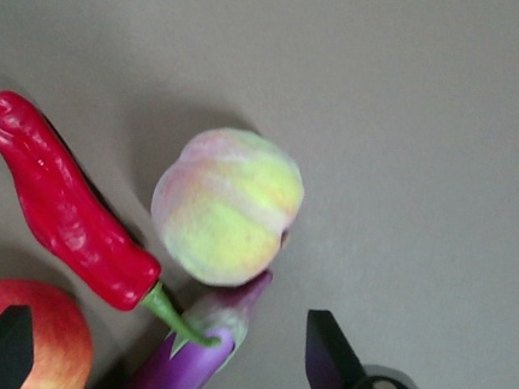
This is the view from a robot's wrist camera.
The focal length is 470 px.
Query: Looking at the picture, what's the actual width of the yellowish-pink peach?
Options: 3 cm | 7 cm
Result: 7 cm
Query: what's the real distance the yellowish-pink peach at column 228, row 208 to the red pomegranate-like fruit at column 61, row 347
Options: 7 cm | 11 cm
Result: 11 cm
Query: What depth would a depth sensor at the camera report for the red pomegranate-like fruit?
Options: 23 cm | 44 cm
Result: 23 cm
Query: Of the purple eggplant and the yellowish-pink peach, which lies nearer to the camera?
Options: the purple eggplant | the yellowish-pink peach
Result: the yellowish-pink peach
Query: i need the depth for the red chili pepper
Options: 25 cm | 54 cm | 11 cm
Result: 25 cm
